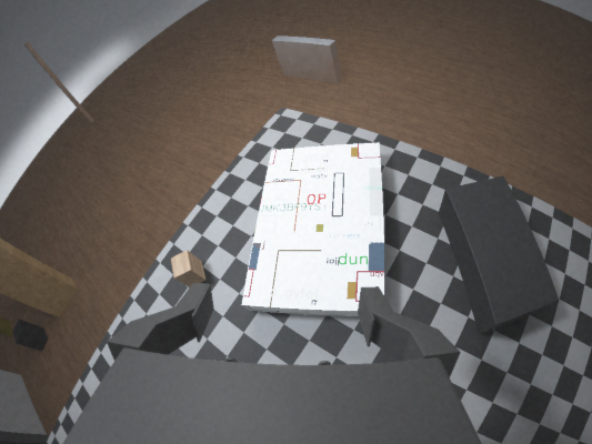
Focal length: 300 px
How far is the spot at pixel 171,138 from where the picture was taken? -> 1.998m.
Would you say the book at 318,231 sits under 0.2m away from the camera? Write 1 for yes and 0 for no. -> 0
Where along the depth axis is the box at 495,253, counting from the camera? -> 0.240m.
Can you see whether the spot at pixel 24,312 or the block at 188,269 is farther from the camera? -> The spot at pixel 24,312.
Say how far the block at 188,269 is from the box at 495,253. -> 0.333m.
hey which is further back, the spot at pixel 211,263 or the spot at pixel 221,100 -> The spot at pixel 221,100.
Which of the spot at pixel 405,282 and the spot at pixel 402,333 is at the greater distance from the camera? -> The spot at pixel 405,282.
